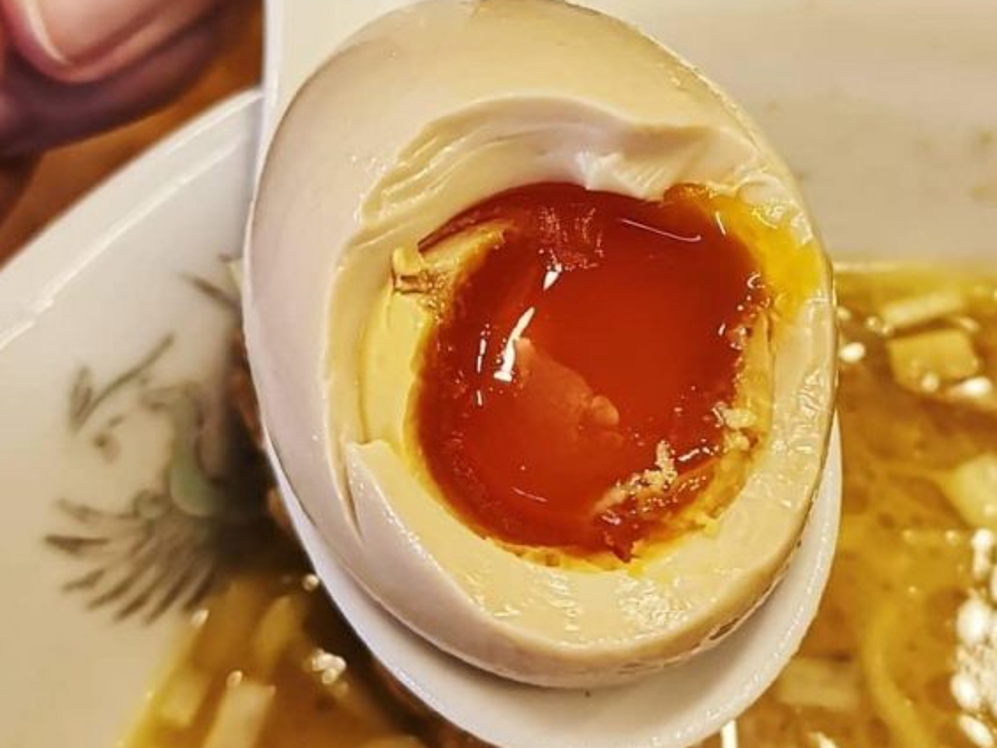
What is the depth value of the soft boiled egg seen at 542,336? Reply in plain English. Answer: Measured from the camera, the soft boiled egg seen at 542,336 is 19 cm away.
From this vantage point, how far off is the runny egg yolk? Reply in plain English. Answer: The depth of the runny egg yolk is 19 cm.
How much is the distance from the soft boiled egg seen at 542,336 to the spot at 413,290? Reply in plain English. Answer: Taking depth into account, the soft boiled egg seen at 542,336 and the spot at 413,290 are 1 cm apart.
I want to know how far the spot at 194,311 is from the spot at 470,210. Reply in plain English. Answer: Going straight from the spot at 194,311 to the spot at 470,210 covers 3 cm.
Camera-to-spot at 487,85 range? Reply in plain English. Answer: The camera is separated from the spot at 487,85 by 19 cm.
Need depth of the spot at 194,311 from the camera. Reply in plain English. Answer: The depth at the spot at 194,311 is 21 cm.
